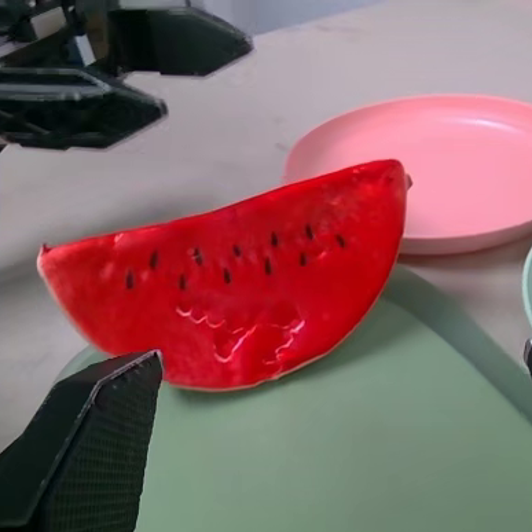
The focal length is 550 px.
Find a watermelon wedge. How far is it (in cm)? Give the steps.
Location: (244, 289)
Edge pixels: (83, 333), (396, 252)
Apparent span = sqrt((396 - 83)**2 + (333 - 252)**2) = 323 px
Physical span ~ 14.1 cm
Distance = focal length * physical span / apparent span = 550 * 14.1 / 323 = 24.0 cm
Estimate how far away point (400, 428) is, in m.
0.227
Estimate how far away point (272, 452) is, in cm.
22.7
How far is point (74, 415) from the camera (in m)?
0.068
